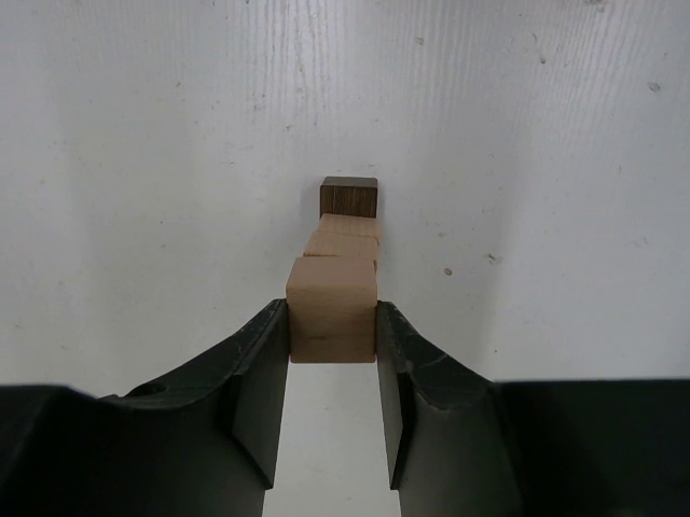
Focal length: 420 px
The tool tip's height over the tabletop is 11 centimetres.
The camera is 24 centimetres above the tabletop.
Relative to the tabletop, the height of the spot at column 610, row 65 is 0 centimetres.
